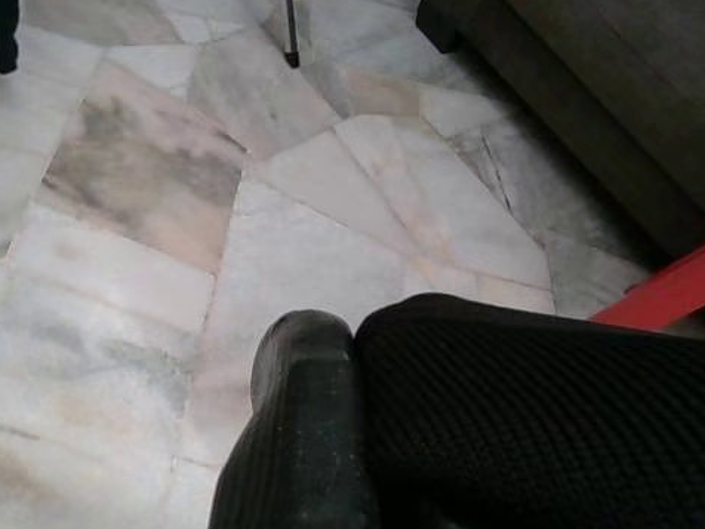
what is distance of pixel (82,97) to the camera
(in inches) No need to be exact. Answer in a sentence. The z-distance from the camera to pixel (82,97) is 41 in.
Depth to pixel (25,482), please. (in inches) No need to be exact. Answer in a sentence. Looking through the camera, pixel (25,482) is about 27 in away.
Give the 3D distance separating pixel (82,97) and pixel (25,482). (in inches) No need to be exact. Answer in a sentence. The actual distance between pixel (82,97) and pixel (25,482) is close to 26 in.
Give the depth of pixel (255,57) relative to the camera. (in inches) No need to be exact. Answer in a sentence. The distance between the lens and pixel (255,57) is 49 in.
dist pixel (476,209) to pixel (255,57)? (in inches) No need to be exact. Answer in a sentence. As the crow flies, pixel (476,209) to pixel (255,57) is 22 in.
